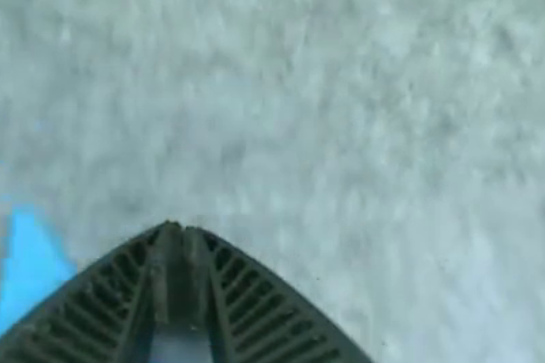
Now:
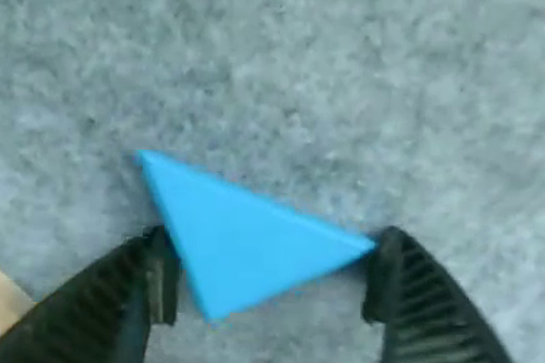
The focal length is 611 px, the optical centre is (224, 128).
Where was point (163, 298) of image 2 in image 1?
on the gripper
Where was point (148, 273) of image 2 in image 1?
on the gripper
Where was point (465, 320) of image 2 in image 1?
on the gripper
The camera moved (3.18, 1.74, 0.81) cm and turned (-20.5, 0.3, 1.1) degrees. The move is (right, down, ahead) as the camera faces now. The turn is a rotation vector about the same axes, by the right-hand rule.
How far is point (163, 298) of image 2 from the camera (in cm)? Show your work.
Match in image 1: it moves with the camera, so can't triangulate
Depth: about 10.7 cm
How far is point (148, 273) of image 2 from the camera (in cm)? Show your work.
Match in image 1: it moves with the camera, so can't triangulate
Depth: about 10.7 cm
